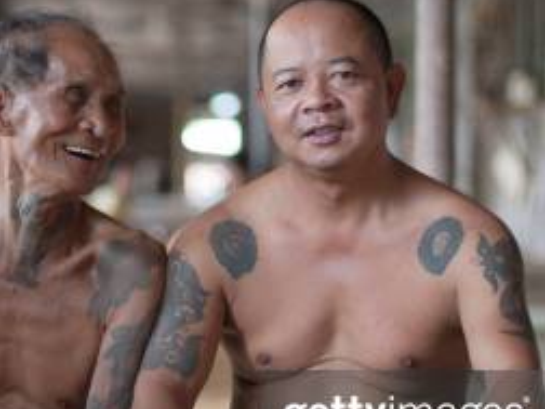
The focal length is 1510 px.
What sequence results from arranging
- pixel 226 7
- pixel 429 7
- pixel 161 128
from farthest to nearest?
pixel 161 128 → pixel 226 7 → pixel 429 7

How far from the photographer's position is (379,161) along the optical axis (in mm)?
2765

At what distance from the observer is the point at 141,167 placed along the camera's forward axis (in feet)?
105

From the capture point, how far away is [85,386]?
2.81 m

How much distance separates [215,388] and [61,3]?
52.0ft

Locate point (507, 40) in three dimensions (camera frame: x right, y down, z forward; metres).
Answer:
(2.32, -1.63, 15.39)

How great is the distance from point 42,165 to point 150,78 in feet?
95.7

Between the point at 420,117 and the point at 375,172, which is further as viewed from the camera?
the point at 420,117

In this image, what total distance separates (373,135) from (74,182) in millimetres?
542

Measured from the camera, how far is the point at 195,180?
33030mm

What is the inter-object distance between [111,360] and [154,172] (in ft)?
97.2

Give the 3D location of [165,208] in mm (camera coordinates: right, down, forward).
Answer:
(-1599, 62, 22557)

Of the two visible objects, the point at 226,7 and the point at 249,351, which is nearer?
the point at 249,351

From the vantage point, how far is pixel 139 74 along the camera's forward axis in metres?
31.4

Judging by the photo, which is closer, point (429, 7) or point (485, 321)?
point (485, 321)

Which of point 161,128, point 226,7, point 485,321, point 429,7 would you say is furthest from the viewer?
point 161,128

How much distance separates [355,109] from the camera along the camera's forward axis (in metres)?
2.66

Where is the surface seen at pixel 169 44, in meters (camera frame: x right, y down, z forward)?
(-1.86, -2.89, 27.40)

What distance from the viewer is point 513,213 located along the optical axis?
15.3 m

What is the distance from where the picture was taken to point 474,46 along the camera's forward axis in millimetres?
16499

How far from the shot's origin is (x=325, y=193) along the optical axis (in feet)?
9.13

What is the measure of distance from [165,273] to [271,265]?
0.20 meters

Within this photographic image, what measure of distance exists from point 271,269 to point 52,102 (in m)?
0.50
